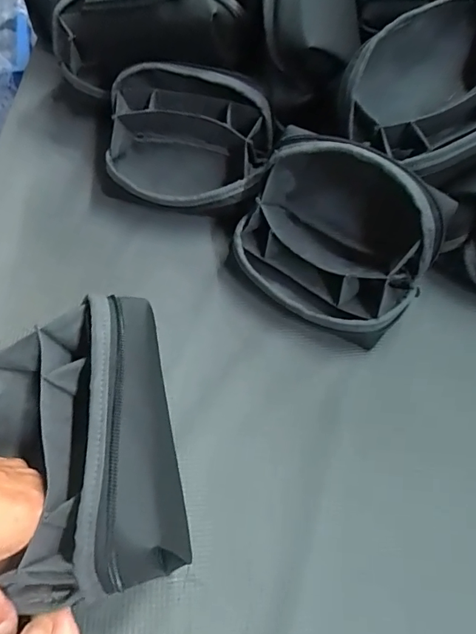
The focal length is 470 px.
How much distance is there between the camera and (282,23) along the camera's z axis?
0.40 metres

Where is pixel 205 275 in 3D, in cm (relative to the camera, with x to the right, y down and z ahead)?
(-3.2, -4.1, 46.8)

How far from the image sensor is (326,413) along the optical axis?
375 mm

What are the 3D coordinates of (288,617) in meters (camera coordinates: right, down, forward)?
(0.033, 0.198, 0.309)

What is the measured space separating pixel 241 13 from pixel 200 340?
32.5cm

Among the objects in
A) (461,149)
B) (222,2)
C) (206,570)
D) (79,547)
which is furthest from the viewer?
(222,2)

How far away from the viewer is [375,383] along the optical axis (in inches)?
15.44

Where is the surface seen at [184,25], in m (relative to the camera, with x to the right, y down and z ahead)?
(-0.052, -0.281, 0.450)

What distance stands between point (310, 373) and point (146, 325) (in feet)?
0.50

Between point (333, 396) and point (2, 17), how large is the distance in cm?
194.8

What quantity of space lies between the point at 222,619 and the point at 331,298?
0.25m

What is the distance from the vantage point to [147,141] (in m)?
0.52

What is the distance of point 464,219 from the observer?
16.32 inches

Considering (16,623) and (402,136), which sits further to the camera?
(402,136)

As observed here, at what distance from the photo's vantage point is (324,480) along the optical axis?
35.7cm

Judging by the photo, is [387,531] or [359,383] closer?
[387,531]

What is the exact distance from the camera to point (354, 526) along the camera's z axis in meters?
0.35

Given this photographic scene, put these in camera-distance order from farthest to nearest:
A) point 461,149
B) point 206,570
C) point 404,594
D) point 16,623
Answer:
point 461,149 → point 404,594 → point 206,570 → point 16,623

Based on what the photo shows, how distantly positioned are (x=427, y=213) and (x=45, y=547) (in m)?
0.33

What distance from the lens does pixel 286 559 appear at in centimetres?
32.5

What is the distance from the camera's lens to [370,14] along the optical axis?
1.588 feet

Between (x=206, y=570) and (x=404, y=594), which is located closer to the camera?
(x=206, y=570)

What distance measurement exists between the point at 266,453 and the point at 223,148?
1.054ft
